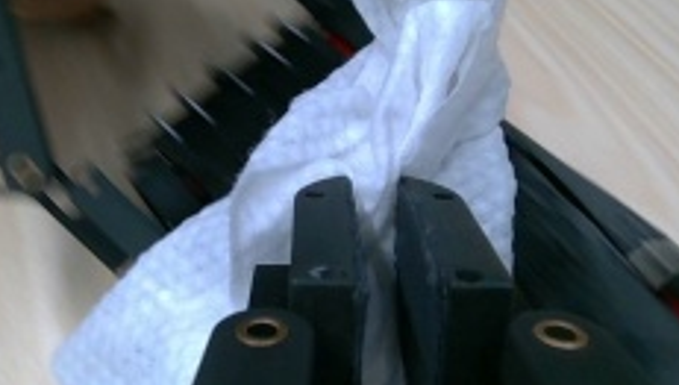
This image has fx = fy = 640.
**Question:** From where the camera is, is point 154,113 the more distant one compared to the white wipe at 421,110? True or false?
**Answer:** True

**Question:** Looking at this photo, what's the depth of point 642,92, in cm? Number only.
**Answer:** 18.2

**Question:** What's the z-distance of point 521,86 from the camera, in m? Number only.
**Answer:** 0.186

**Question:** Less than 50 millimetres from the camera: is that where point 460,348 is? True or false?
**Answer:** False

